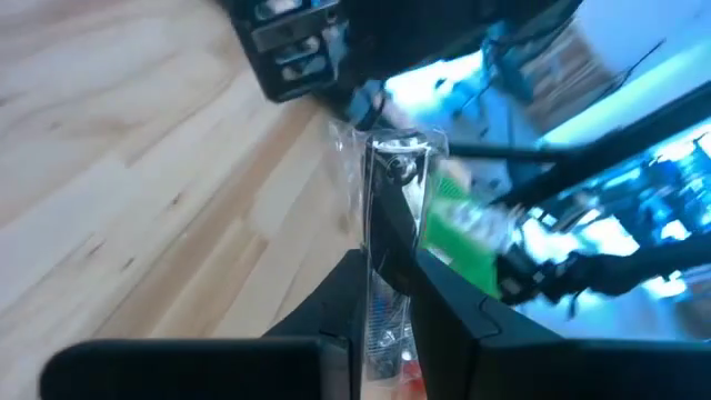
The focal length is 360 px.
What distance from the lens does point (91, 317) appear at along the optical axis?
0.271 metres

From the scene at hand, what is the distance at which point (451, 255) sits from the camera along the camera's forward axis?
1.903ft

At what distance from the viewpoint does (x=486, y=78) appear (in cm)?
348.7

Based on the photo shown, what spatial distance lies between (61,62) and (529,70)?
13.541 feet

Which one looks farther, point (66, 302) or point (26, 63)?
point (26, 63)

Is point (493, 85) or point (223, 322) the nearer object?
point (223, 322)

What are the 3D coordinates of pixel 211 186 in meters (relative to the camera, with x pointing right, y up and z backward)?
(-0.159, 0.019, -0.392)

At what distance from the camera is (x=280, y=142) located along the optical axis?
1.618 ft

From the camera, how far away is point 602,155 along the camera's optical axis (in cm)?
54.3

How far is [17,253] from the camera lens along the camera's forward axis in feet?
0.858

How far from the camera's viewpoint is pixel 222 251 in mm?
364

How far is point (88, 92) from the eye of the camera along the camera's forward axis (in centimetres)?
35.3

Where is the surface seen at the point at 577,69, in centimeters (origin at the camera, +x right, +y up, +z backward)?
(231.5, 141.6, -376.3)

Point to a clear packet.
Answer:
(390, 211)

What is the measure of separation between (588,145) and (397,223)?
1.910 ft

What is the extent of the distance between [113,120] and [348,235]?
29.5 centimetres

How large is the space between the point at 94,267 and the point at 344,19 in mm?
279
